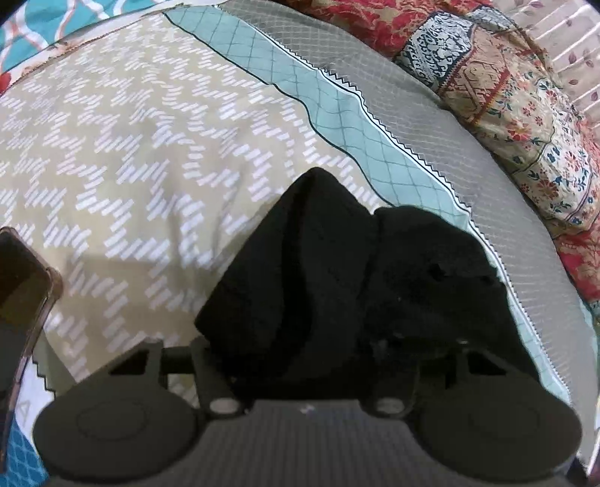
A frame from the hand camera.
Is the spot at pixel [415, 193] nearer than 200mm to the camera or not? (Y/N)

N

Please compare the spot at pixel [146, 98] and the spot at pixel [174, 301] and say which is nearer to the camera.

spot at pixel [174, 301]

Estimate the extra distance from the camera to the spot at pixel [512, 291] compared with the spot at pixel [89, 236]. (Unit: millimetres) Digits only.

145

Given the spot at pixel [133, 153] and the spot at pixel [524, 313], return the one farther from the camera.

spot at pixel [524, 313]

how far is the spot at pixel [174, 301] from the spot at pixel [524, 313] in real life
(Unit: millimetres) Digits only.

371

